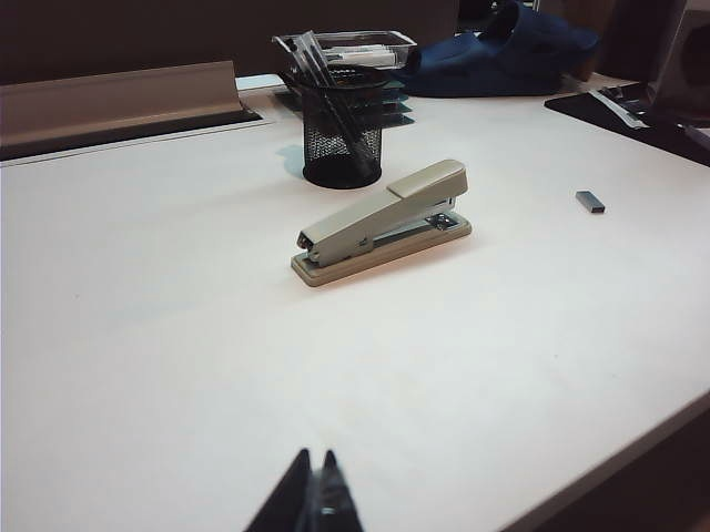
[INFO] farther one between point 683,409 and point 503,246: point 503,246
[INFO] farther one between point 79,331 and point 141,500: point 79,331
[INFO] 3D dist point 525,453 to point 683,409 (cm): 10
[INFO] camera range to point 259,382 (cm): 29
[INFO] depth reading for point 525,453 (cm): 26
